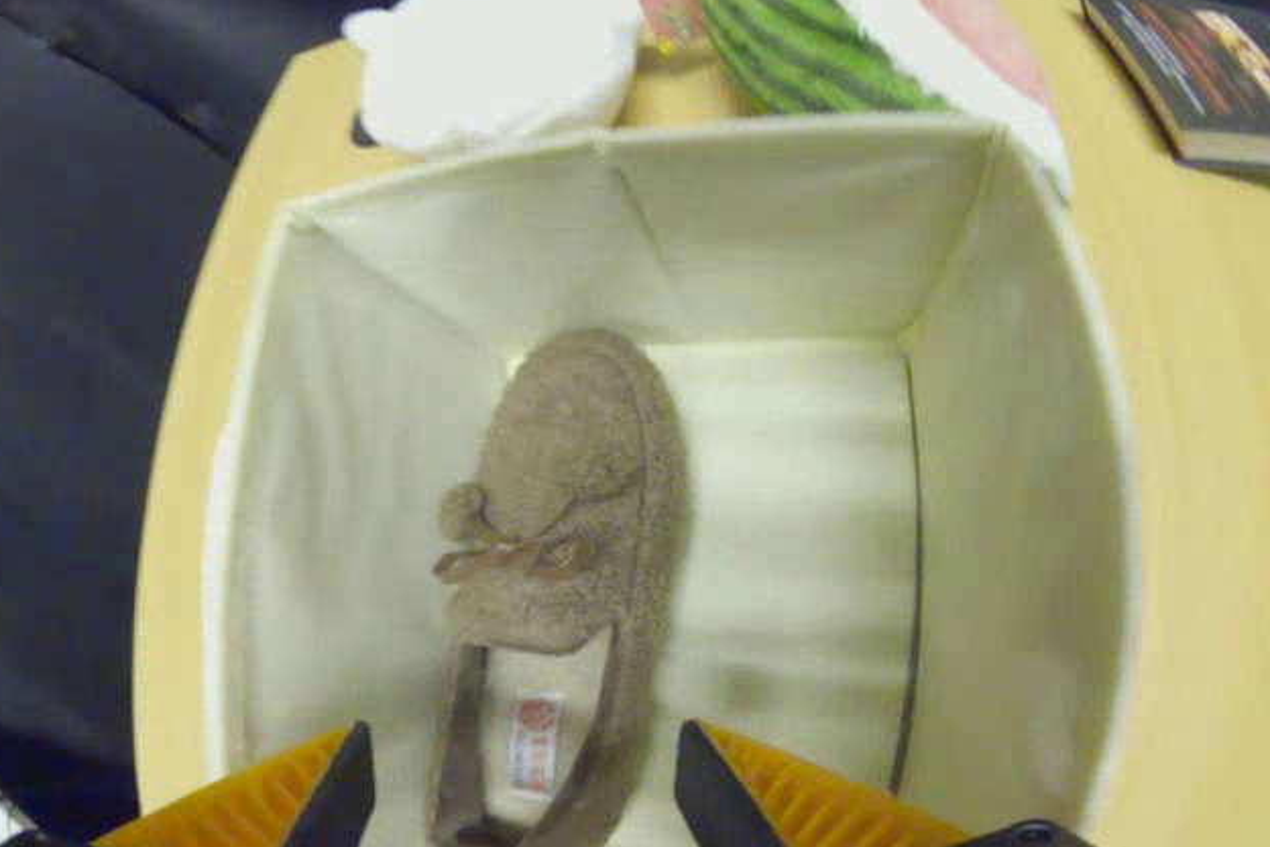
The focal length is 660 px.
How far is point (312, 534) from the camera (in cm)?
19.1
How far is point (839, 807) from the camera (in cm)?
9.4
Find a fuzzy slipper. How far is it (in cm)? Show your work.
Pixel: (564, 518)
Endpoints: (453, 593), (664, 617)
Size in the image = √((664 - 453)² + (617 - 593)²) = 212 px
Physical size ≈ 7.9 cm
Distance from the camera = focal length × physical size / size in the image = 660 × 7.9 / 212 = 24.6 cm
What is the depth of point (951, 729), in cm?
16.8
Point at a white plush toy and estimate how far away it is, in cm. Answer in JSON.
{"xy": [499, 49], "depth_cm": 26.4}
